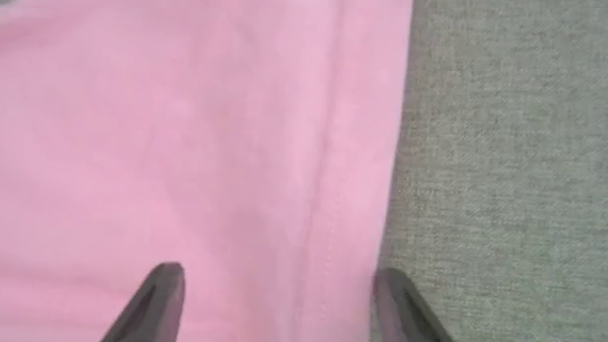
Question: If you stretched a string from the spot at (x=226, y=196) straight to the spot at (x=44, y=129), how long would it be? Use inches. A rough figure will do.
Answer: About 3 in apart.

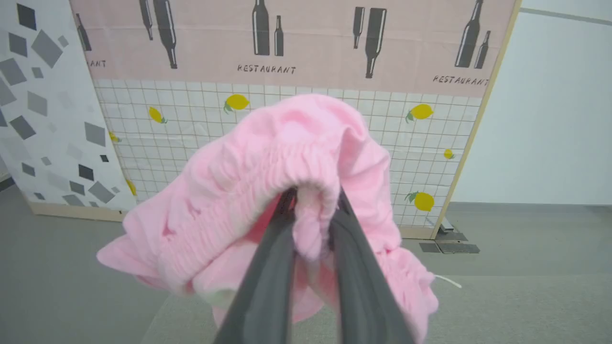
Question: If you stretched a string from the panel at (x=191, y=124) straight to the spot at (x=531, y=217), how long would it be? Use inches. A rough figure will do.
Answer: About 62 in apart.

